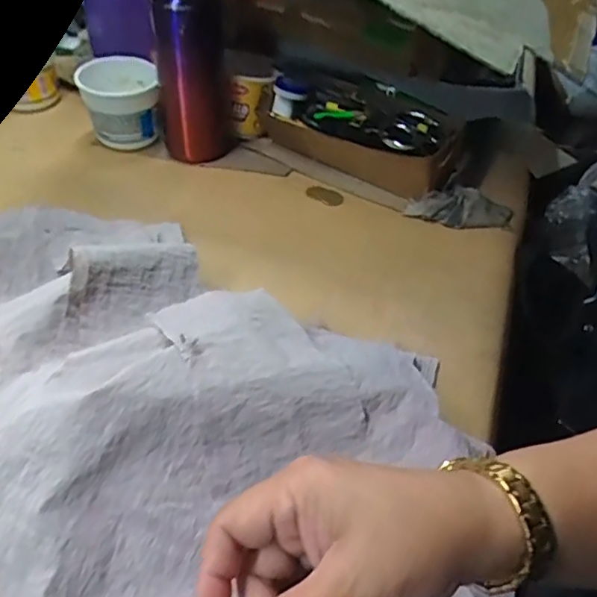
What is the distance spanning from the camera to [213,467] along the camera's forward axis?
11.71 inches

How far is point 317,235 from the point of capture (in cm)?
55.0

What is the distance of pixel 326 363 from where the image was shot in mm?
343

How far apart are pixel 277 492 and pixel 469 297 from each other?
13.21 inches

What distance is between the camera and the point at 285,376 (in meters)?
0.320

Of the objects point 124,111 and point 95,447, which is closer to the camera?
point 95,447

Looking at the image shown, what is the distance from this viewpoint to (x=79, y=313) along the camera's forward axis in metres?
0.357

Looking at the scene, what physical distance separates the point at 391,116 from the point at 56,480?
484 millimetres

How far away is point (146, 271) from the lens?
40.3cm

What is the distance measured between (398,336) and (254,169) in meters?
0.294

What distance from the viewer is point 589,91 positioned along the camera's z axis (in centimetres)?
127.9

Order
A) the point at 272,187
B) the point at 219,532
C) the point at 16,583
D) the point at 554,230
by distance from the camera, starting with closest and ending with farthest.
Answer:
the point at 219,532 < the point at 16,583 < the point at 272,187 < the point at 554,230

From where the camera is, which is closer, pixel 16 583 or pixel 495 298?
pixel 16 583

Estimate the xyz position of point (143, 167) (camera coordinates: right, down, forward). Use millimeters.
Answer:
(-178, -150, 625)

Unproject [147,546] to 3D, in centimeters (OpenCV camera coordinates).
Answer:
(-7.8, 12.9, 28.3)

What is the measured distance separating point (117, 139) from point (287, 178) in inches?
8.02

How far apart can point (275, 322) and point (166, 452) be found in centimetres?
11.6

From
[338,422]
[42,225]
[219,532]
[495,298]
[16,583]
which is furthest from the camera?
[495,298]

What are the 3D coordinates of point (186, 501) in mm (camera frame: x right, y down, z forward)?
(-60, 108, 290)

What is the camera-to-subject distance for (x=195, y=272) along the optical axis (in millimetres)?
442

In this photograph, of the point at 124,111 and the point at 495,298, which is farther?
the point at 124,111

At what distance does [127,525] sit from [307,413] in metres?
0.113

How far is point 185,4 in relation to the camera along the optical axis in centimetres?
53.0
